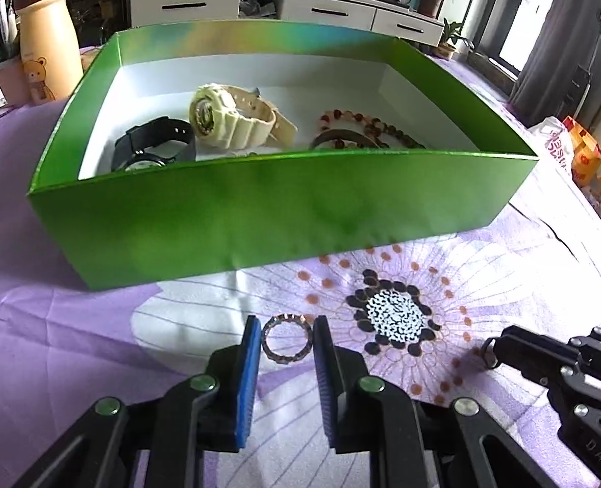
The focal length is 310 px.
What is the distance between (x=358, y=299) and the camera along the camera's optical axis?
16.2 centimetres

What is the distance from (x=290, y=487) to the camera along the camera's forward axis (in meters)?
0.101

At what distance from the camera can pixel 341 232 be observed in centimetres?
15.6

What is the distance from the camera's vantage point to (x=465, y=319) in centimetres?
16.5

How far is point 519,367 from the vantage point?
13.3cm

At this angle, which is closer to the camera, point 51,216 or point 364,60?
point 51,216

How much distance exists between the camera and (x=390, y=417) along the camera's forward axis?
66mm

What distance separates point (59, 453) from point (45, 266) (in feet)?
0.432

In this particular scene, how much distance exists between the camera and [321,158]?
10.9 centimetres

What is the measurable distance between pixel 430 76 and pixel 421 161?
17.5 cm

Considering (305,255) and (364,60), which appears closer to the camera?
(305,255)

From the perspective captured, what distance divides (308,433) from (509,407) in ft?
0.396

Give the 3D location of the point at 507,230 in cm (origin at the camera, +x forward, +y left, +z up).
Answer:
(22.2, -17.4, 1.2)

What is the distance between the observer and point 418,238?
0.193 m

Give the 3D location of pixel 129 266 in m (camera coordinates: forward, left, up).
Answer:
(0.124, 0.075, -0.010)

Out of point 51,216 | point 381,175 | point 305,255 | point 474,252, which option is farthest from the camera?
point 474,252

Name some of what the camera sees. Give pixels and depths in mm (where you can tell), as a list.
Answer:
- small beaded ring [286,341]
- open green cardboard box [265,207]: 122 mm
- purple flowered tablecloth [30,330]: 111 mm
